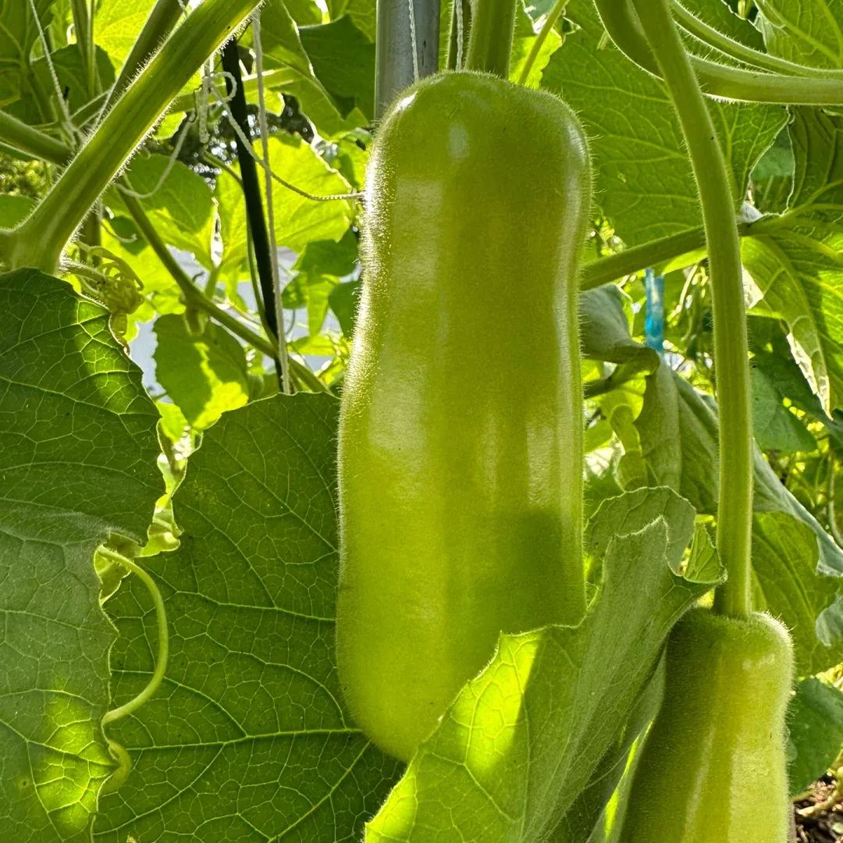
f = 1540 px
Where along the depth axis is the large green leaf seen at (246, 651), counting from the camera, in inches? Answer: about 21.7 inches
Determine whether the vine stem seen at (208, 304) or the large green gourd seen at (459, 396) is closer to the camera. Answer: the large green gourd
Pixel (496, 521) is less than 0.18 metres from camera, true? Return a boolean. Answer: false
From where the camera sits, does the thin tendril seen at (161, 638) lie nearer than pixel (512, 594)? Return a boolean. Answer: false
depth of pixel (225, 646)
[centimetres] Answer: about 55.0 centimetres
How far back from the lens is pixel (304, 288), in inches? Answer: about 43.2 inches
